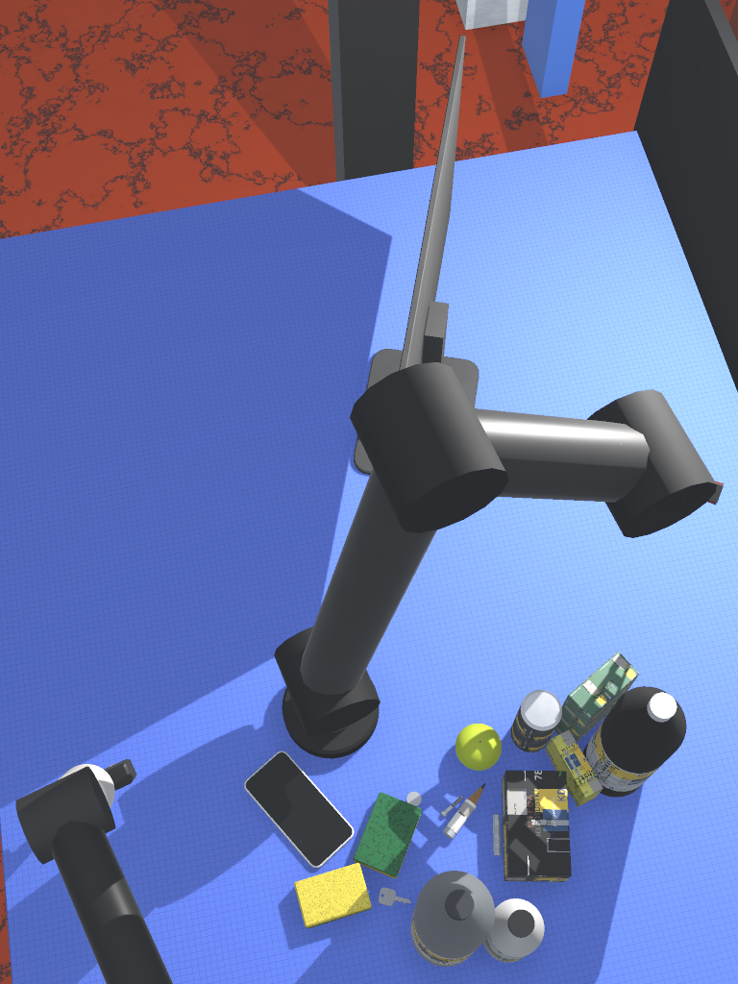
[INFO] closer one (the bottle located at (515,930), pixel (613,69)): the bottle located at (515,930)
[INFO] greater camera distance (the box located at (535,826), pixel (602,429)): the box located at (535,826)
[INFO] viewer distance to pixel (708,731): 5.4 feet
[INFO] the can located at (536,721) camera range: 5.0 feet
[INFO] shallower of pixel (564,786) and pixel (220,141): pixel (564,786)
